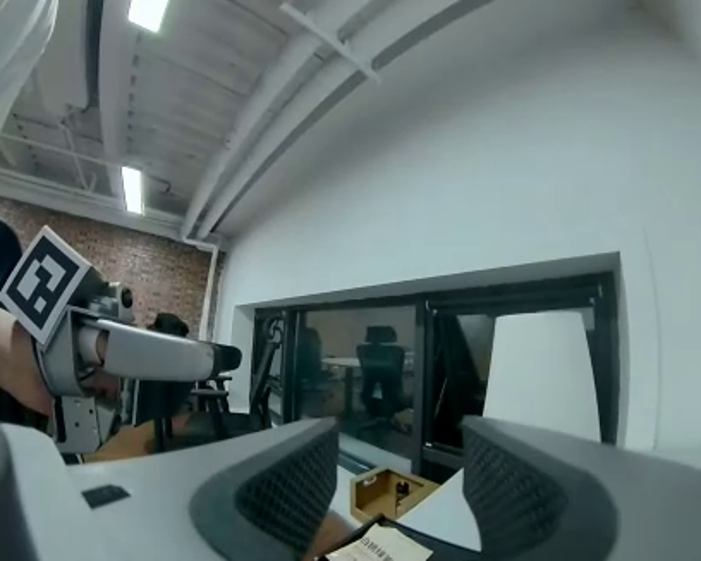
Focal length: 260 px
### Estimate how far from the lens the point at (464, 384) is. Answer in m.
1.227 meters

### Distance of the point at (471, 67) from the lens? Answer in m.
1.067 meters

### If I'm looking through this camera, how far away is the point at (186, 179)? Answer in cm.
282.5 centimeters

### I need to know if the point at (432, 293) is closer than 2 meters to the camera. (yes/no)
Yes

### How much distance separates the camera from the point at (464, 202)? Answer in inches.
39.0 inches

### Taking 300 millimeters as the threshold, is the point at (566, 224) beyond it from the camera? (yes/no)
Yes

